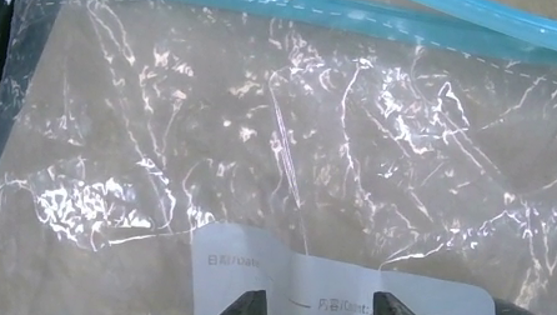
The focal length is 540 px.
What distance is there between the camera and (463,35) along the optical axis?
0.21 metres

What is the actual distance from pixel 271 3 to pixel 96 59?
0.233 ft

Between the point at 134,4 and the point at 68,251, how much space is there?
0.324 ft

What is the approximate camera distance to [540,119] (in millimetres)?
214

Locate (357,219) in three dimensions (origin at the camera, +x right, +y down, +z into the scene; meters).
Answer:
(0.032, 0.025, 0.213)

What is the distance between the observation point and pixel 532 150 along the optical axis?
0.700 ft

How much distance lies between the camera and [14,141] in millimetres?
215

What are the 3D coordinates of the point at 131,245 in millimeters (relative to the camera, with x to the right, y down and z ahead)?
(-56, 34, 214)

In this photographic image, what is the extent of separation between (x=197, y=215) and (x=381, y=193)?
0.238ft

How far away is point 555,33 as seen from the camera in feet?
0.62

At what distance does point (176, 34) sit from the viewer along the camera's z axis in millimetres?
217

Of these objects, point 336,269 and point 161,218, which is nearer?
point 336,269

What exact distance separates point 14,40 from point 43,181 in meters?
0.06

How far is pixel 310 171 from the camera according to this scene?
21.4 cm

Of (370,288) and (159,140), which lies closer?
(370,288)

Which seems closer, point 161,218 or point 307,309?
point 307,309

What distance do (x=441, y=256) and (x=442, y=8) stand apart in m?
0.10

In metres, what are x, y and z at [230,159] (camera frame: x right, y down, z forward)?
(-0.018, 0.001, 0.215)

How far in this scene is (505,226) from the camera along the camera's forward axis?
0.21 meters

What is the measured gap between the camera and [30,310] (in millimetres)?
213

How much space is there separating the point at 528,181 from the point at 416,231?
51 mm
